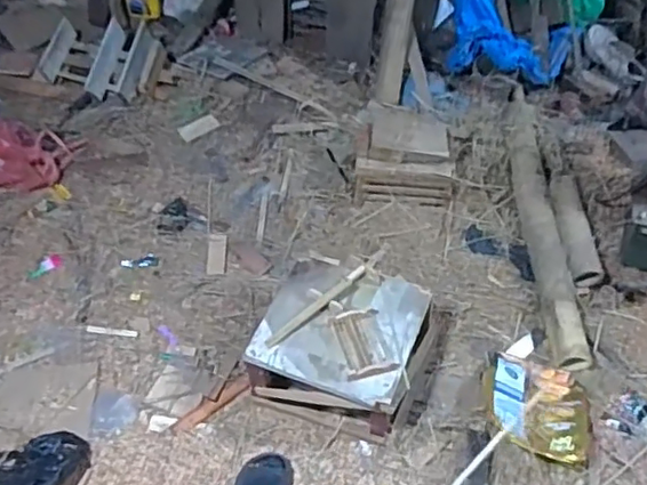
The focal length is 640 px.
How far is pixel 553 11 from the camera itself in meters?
1.933

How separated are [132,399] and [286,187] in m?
0.712

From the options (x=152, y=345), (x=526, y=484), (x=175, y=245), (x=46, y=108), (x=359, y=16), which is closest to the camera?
(x=526, y=484)

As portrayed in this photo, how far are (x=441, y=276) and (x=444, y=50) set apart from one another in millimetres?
857

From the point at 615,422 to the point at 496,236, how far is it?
1.707 ft

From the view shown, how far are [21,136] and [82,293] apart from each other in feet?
1.783

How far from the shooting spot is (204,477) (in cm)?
122.3

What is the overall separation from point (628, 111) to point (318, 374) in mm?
1304

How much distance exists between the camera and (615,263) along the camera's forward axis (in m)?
1.551

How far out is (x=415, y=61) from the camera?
189.8cm

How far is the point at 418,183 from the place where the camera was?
65.35 inches

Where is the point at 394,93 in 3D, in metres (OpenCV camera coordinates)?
(0.213, -0.445, 1.918)

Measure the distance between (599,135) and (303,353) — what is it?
1.180 meters

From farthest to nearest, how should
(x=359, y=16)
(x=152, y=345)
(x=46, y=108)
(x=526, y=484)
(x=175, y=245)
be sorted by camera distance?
(x=359, y=16)
(x=46, y=108)
(x=175, y=245)
(x=152, y=345)
(x=526, y=484)

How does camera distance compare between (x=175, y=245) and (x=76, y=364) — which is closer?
(x=76, y=364)

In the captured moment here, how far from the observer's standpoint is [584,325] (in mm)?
1448

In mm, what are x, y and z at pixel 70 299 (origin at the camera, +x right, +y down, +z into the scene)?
(-581, 132, 1472)

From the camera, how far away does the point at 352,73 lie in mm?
2072

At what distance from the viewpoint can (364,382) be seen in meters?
1.189

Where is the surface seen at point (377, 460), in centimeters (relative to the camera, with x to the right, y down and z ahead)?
(10.9, 44.0, 127.3)

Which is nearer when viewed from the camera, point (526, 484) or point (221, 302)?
point (526, 484)

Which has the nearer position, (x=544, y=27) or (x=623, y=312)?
(x=623, y=312)

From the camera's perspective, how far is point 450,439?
129.7 centimetres
